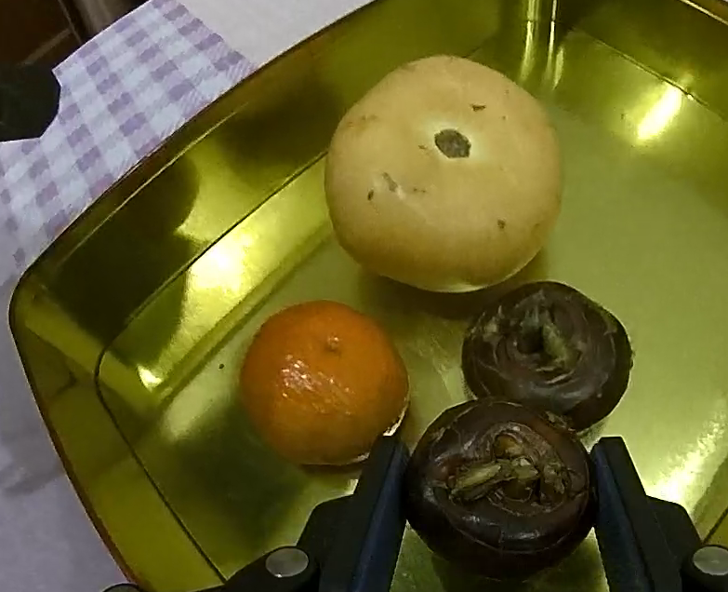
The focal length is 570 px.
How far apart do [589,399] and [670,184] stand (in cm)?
9.5

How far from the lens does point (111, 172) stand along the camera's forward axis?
0.231 metres

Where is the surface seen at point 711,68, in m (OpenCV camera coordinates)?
(0.123, -0.087, 0.170)

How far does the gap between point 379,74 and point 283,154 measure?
0.145 feet

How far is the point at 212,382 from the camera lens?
17.3 cm

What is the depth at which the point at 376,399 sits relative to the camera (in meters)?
0.131

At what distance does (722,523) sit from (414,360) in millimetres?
96

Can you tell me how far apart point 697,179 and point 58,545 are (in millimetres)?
252

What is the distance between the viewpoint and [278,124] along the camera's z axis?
0.179m

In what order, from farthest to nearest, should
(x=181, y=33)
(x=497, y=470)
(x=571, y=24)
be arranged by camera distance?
(x=181, y=33) → (x=571, y=24) → (x=497, y=470)

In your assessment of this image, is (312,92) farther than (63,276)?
Yes

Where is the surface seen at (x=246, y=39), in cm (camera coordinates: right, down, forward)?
(-6.2, -12.2, 25.6)

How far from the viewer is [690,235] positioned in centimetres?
16.1

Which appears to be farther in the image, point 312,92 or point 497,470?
point 312,92

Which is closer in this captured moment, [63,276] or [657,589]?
[657,589]

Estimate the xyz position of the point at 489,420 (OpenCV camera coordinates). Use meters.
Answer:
(0.024, 0.025, 0.109)

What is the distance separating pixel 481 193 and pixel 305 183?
0.084 m

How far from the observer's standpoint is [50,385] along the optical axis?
0.134 metres

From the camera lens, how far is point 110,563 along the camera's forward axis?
153 millimetres

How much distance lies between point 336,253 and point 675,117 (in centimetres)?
13.5

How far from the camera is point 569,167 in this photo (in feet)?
0.600

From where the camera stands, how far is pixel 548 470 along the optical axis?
100mm

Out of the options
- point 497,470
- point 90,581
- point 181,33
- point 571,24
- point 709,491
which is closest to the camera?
point 497,470
